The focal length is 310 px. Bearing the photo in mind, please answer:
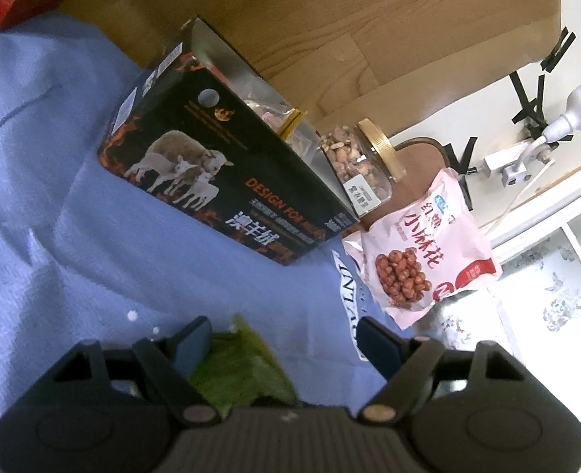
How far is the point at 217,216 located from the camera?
0.699 ft

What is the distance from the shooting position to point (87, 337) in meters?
0.10

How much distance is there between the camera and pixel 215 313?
6.92 inches

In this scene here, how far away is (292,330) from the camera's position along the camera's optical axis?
0.792 feet

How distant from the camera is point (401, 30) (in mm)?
275

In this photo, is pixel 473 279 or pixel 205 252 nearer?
pixel 205 252

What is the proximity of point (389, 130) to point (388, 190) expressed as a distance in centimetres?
10.5

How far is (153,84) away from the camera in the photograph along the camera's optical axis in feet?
0.44

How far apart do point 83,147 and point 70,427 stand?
153 millimetres

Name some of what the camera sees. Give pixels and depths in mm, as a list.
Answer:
- black open-top box (220, 179): 186 mm
- pink snack bag (424, 249): 460 mm

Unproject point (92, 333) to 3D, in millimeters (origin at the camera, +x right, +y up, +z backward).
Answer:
(-82, -39, -102)

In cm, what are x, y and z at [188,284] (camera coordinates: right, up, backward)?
(-6.0, -2.8, -17.0)

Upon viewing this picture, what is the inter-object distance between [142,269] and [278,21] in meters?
0.28

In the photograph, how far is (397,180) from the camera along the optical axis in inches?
13.77

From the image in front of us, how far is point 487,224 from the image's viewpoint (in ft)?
2.14

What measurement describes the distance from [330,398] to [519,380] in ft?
0.65

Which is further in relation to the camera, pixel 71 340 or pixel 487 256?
pixel 487 256

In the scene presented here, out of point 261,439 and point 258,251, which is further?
point 258,251
